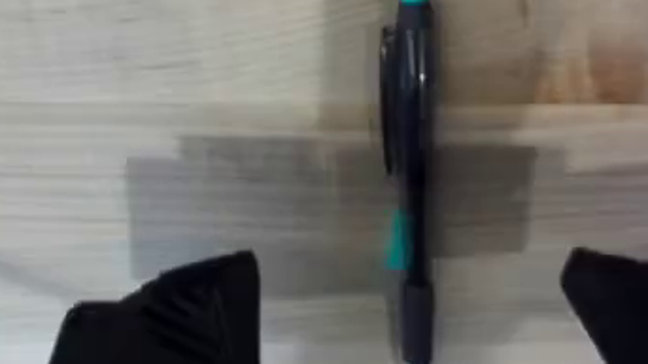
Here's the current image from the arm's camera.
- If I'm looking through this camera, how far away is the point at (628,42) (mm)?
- 225 mm
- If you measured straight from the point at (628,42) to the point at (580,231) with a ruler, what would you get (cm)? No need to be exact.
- 6 cm
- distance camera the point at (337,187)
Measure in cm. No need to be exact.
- 23 cm
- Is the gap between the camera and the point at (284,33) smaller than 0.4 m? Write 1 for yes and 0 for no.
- 1
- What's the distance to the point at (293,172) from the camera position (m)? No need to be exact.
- 0.23 m
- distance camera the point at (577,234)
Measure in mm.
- 249 mm
